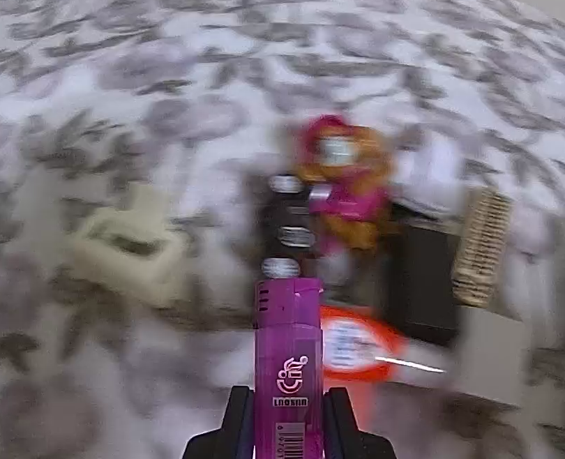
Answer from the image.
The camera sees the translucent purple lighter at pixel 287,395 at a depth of 11.0 cm.
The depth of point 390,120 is 27.4 cm.
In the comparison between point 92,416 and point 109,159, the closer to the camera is point 92,416.
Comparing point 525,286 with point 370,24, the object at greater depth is point 370,24.
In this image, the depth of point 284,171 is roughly 24.6 cm.
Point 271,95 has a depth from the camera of 27.8 cm.
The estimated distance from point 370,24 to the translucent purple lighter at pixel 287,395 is 32.2 cm.
